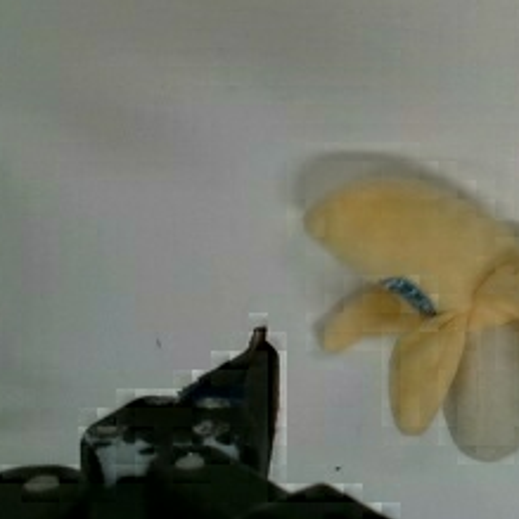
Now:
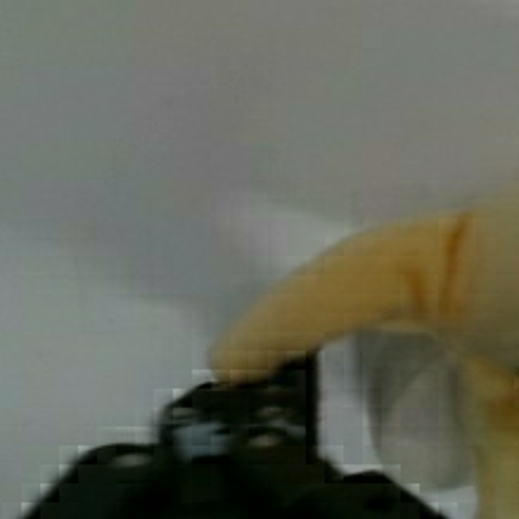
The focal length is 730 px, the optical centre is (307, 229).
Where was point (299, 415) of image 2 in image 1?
on the gripper
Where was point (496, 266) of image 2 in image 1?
[353, 199]
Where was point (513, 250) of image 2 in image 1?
[360, 188]
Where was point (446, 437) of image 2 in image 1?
[348, 303]
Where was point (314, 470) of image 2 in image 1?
on the gripper
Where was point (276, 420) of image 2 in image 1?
on the gripper
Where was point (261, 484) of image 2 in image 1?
on the gripper
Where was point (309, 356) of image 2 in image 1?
on the gripper
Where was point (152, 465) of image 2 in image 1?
on the gripper
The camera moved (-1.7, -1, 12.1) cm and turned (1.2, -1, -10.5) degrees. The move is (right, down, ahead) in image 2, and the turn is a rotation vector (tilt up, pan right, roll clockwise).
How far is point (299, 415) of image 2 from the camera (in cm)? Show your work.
In image 1: it moves with the camera, so can't triangulate
Estimated depth ≈ 11.8 cm
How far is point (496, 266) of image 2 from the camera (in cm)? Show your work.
In image 1: (353, 199)
Lens distortion: small
With the camera's turn undone = (353, 199) rotated by (-1.2, 1, 10.5) degrees = (369, 224)
Shift in x = 369 - 496 = -127 px
Pixels from centre = 369 - 307 = 62 px
Depth = (focal length × move right - pixels from centre × move ahead) / shift = (730 × (-1.7) - 62 × 12.1) / (-127) = (-1241 - 750.2) / (-127) = -1991.2 / (-127) = 15.7 cm
